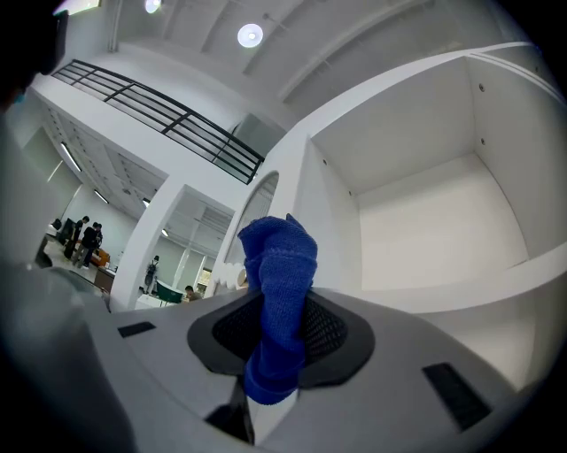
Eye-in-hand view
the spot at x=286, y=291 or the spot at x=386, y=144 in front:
the spot at x=286, y=291
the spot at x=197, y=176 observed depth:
1423 mm
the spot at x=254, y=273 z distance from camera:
97 mm
